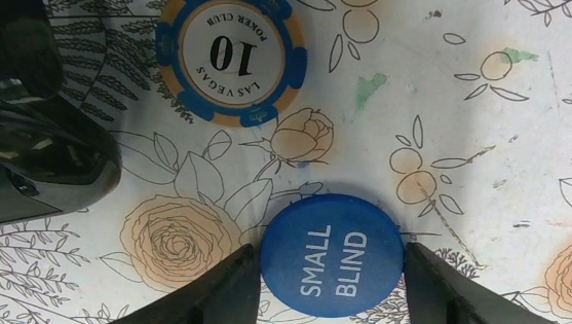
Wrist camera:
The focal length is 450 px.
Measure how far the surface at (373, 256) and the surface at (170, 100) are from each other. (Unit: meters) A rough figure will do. Roughly 0.08 meters.
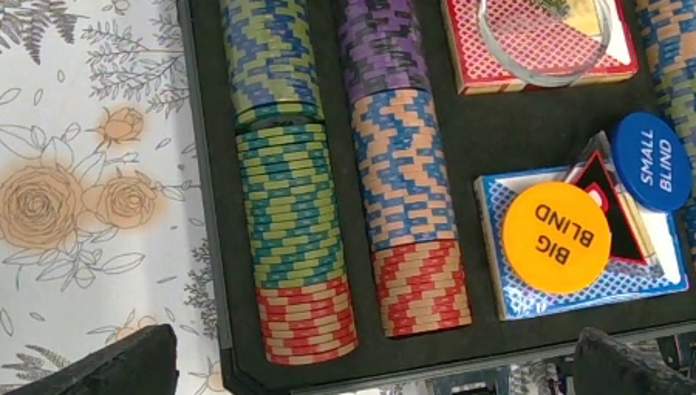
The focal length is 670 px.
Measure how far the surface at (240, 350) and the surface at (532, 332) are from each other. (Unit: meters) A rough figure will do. Roughly 0.13 meters.
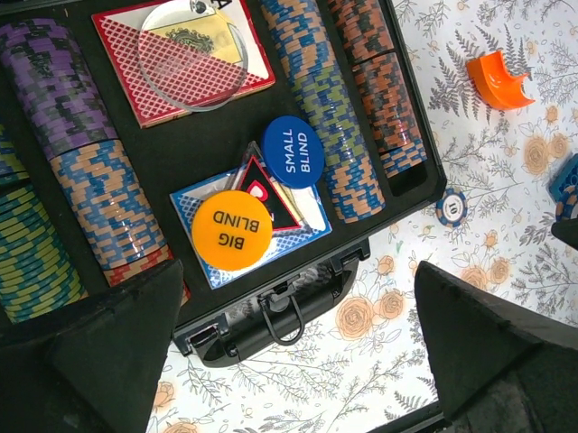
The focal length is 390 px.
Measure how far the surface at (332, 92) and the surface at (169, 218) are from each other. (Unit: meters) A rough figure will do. Roughly 0.13 meters.
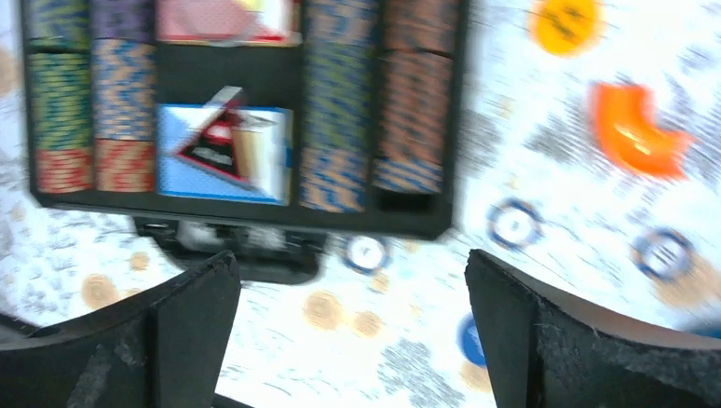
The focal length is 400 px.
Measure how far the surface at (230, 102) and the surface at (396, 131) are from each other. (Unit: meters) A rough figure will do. Roughly 0.11 meters.
